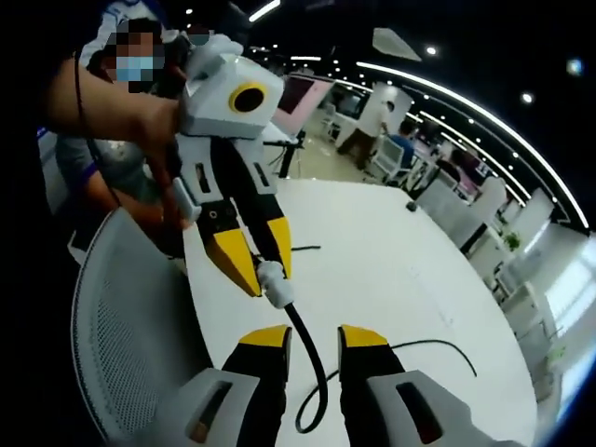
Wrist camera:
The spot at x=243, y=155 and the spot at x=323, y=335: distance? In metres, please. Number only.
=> 0.318
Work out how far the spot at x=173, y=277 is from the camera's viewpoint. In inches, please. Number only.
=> 11.6
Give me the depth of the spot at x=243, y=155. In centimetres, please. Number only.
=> 14.7
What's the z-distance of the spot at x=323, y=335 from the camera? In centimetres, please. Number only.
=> 32.3
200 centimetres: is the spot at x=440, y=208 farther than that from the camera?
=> No.
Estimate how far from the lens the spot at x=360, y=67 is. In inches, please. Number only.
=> 157.6
